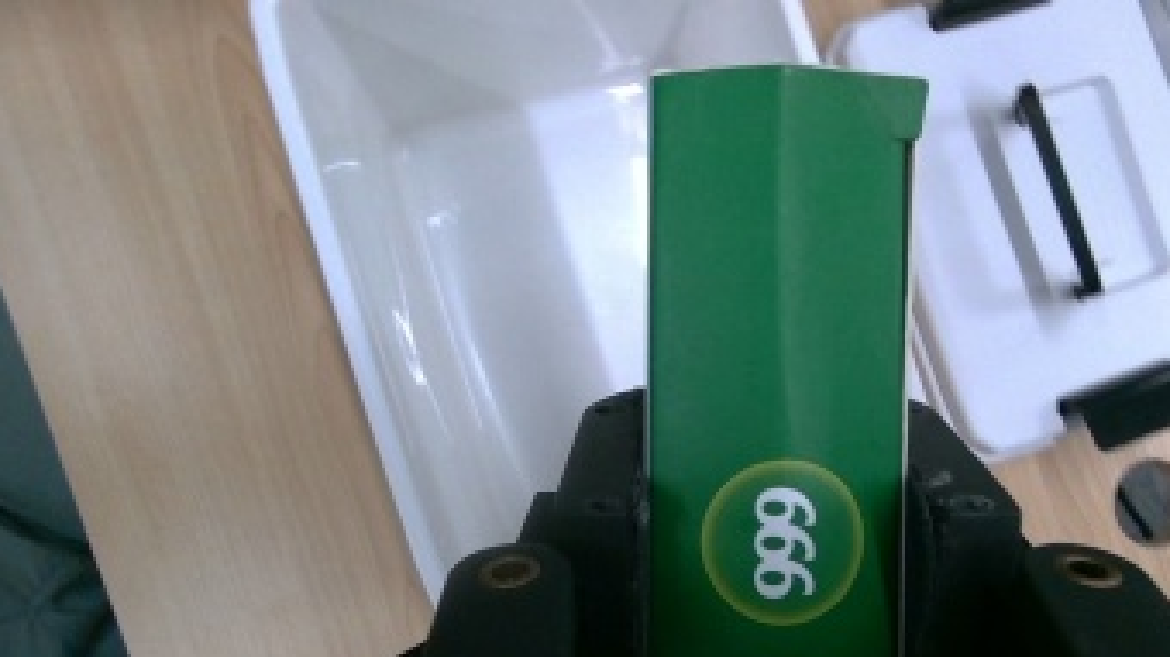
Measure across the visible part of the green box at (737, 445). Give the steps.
Real span ≈ 2.8 cm
Opposite edges: (648, 444), (902, 447)
Apparent span = √((902 − 648)² + (447 − 444)²) = 254 px
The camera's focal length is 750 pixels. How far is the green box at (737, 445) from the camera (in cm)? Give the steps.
Distance from the camera = focal length × real span ÷ apparent span = 750 × 2.8 ÷ 254 = 8.3 cm
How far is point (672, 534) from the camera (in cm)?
8.3
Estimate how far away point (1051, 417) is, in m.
0.378
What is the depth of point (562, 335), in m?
0.371
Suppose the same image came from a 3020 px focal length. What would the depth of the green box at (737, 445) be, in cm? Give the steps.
Distance from the camera = focal length × real span ÷ apparent span = 3020 × 2.8 ÷ 254 = 33.3 cm
